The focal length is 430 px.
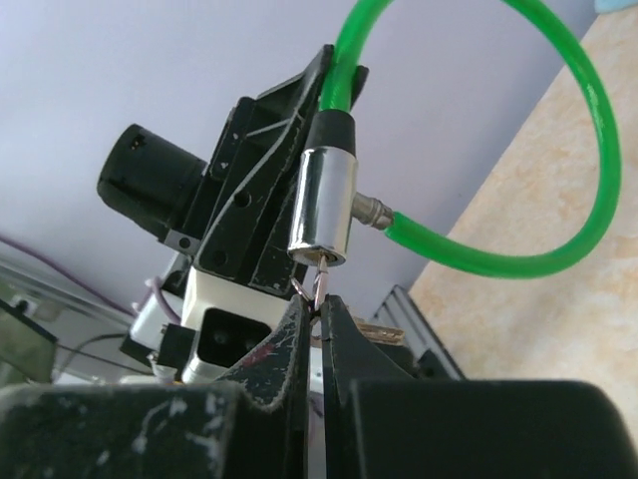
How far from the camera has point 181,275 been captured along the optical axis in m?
0.365

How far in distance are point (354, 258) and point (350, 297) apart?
0.085 m

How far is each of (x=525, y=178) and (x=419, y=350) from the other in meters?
0.316

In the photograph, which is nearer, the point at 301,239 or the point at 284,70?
the point at 301,239

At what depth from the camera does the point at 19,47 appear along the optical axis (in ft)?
2.092

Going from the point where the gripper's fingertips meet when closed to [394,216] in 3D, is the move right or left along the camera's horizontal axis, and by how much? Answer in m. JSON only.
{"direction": "right", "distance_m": 0.028}

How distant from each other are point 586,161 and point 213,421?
2.112 feet

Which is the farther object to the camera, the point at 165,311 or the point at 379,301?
the point at 379,301

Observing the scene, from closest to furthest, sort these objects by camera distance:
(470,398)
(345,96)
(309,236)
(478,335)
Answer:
(470,398) < (309,236) < (345,96) < (478,335)

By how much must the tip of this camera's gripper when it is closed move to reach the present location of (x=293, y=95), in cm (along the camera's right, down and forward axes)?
(-1.4, -9.4, 7.0)

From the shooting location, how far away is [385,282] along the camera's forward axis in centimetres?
85.0

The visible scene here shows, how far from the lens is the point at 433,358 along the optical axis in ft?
2.099

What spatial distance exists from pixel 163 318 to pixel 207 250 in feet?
0.970

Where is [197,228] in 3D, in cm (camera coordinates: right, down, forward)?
(-6.8, -0.6, 24.4)

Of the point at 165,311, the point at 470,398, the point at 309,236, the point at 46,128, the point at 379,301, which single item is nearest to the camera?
the point at 470,398

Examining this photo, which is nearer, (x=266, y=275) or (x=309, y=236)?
(x=309, y=236)

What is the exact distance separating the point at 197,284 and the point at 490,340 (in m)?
0.446

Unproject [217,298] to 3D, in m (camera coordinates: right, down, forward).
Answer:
(-0.057, 0.033, 0.244)

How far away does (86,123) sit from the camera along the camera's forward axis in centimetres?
68.0

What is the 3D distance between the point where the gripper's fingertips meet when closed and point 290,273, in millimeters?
84

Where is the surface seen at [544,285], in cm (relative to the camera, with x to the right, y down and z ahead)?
(27.9, 5.7, 52.1)

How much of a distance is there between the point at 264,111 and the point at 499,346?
449mm

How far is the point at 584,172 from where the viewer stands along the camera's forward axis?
54.9cm

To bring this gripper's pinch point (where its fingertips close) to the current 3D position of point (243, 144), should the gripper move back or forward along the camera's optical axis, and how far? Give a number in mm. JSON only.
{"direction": "forward", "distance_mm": 88}

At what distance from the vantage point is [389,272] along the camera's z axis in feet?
2.760

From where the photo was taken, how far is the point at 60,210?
717 mm

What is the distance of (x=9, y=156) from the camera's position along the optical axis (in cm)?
68.2
